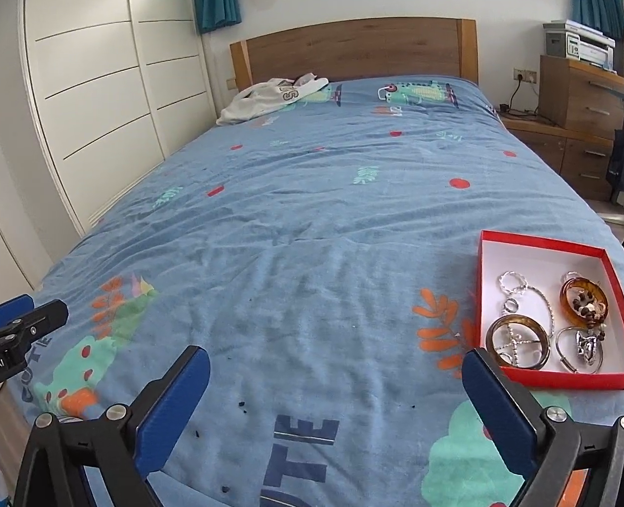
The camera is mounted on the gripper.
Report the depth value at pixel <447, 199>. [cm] 50.2 centimeters
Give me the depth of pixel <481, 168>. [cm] 60.6 centimeters
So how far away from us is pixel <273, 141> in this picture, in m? 0.979 meters
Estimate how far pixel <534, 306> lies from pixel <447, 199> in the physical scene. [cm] 27.3 centimeters
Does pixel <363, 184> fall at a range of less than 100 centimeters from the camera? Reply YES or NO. YES
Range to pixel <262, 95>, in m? 1.456 meters
